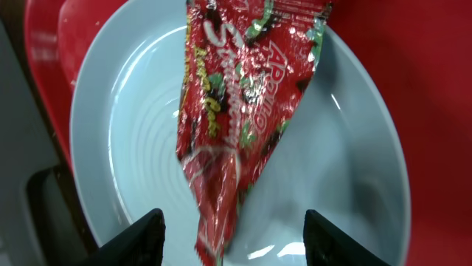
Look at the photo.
In this photo, the way the pale blue plate at (335, 173) must go, left or right, to reach the red shiny wrapper at (254, 38) is left.
Toward the red shiny wrapper at (254, 38), the pale blue plate at (335, 173) must move in the image in this vertical direction: up.
